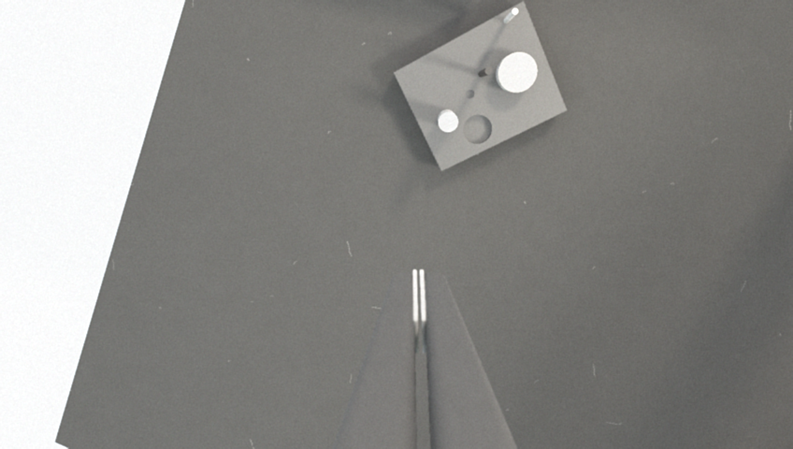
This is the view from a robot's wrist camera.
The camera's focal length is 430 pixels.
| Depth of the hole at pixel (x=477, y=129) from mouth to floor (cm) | 0.6 cm |
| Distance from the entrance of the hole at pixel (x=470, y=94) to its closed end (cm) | 0.3 cm |
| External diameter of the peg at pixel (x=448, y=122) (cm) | 1.6 cm |
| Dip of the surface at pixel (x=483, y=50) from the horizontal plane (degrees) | 0° |
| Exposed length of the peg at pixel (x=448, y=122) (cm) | 5.5 cm |
